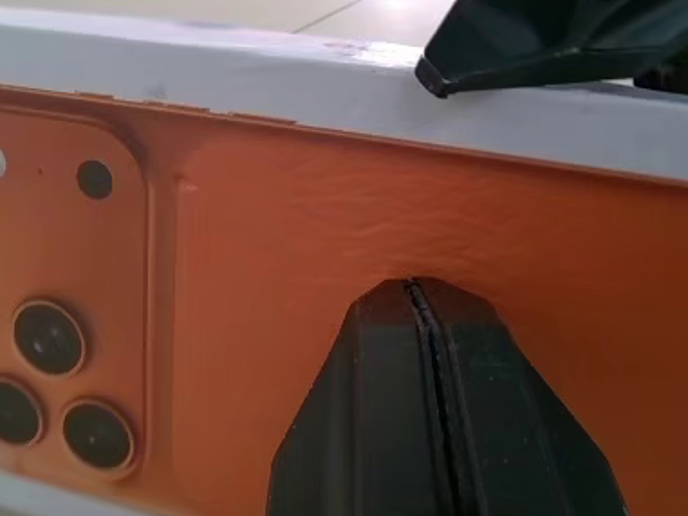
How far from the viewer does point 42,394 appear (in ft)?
0.456

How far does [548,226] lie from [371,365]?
4.3 cm

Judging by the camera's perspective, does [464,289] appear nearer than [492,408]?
No

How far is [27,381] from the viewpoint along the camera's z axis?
0.139 meters

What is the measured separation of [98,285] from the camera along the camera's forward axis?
0.128m

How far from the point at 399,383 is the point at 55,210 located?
0.083 metres

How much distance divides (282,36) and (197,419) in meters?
0.070

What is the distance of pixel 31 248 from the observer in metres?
0.129

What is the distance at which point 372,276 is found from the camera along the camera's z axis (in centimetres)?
11.1

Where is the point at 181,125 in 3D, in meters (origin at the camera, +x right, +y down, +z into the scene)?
(-0.026, -0.021, 0.113)

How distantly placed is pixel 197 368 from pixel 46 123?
50mm

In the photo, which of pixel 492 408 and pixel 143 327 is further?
pixel 143 327

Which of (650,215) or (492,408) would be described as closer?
(492,408)

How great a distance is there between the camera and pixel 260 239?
0.379 ft

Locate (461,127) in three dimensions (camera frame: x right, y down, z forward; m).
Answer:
(0.017, -0.018, 0.100)

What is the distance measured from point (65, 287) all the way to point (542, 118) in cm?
8.8

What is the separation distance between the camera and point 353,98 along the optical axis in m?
0.103

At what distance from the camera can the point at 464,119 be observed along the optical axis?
9.9cm

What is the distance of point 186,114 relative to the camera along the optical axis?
0.112 metres

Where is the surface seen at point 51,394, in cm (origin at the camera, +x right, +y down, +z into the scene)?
(-5.7, 2.7, 13.8)
